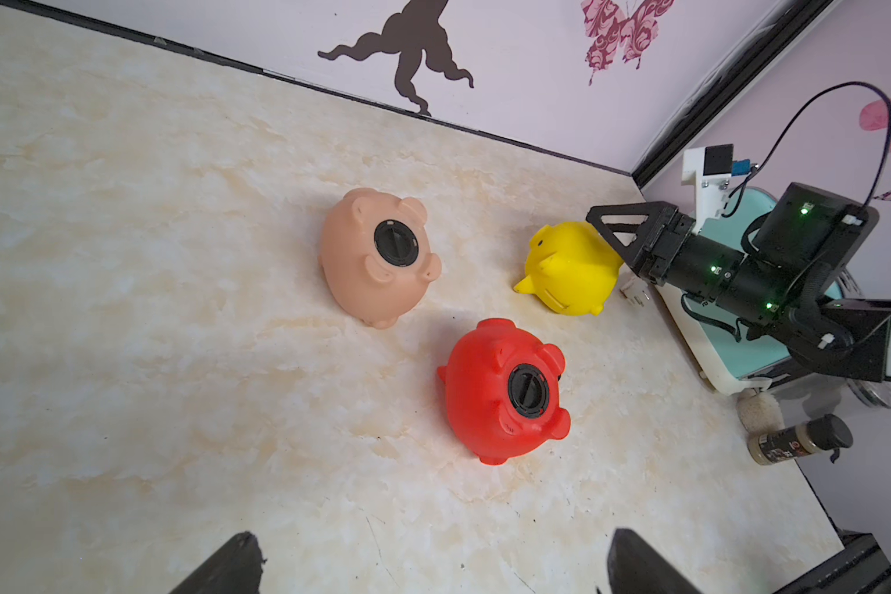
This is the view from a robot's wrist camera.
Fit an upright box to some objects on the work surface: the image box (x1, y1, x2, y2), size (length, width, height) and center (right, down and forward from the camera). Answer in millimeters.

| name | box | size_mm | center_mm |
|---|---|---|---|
| red piggy bank | [438, 319, 571, 466] | [106, 91, 102] | [44, 89, 358] |
| pink piggy bank | [320, 188, 442, 329] | [98, 86, 101] | [-71, -18, 374] |

